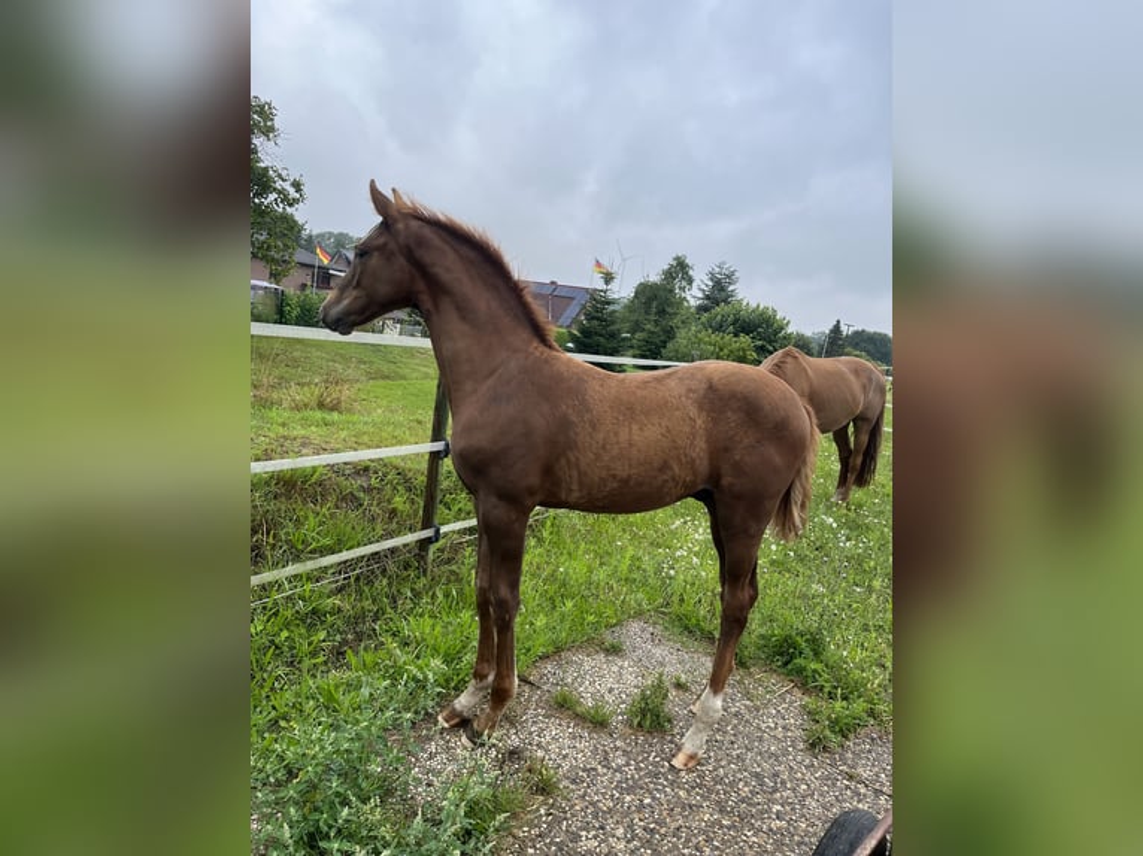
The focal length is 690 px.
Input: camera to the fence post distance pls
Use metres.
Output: 3.04
